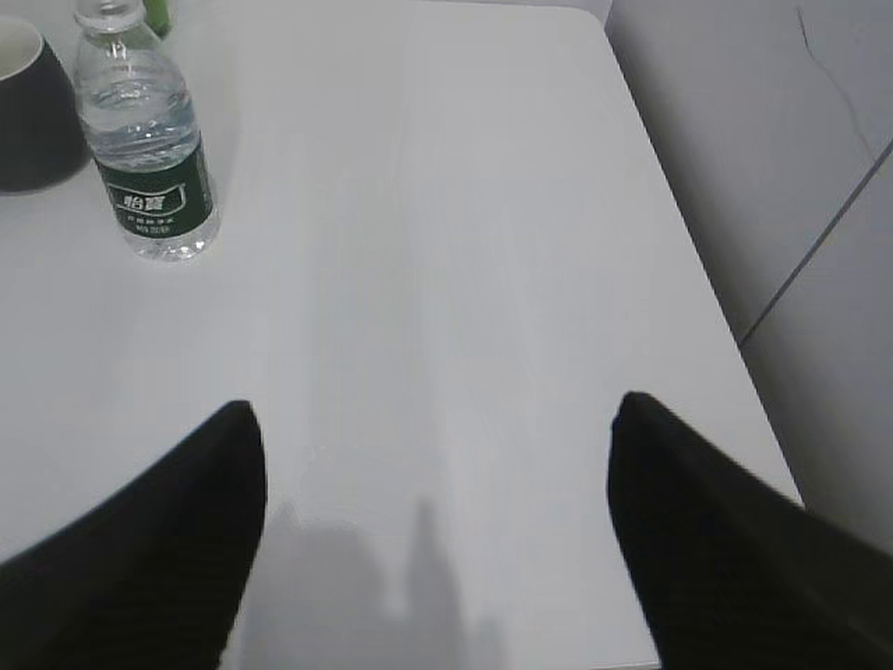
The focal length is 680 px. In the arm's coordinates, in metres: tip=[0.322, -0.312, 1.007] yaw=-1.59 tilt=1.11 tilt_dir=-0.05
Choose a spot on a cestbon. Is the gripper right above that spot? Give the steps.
Cestbon: pixel (143, 134)
Going straight down, the gripper lands: below the image
Error right in the image ≈ -0.140 m
Error up in the image ≈ 0.233 m
Image right, in the arm's axes = (cos(yaw), sin(yaw)) = (cos(-1.59), sin(-1.59)) = (-0.019, -1.000)
Image up, in the arm's axes = (-sin(yaw), cos(yaw)) = (1.000, -0.019)
Move = error right · image right + error up · image up = -0.140 · (-0.019, -1.000) + 0.233 · (1.000, -0.019) = (0.236, 0.136) m
New position = tip + move = (0.322, -0.312) + (0.236, 0.136) = (0.558, -0.176) m
Length of the move = √(0.236² + 0.136²) = 0.272 m
Lined up (within 0.02 m)? 0.272 ≥ 0.02, so no
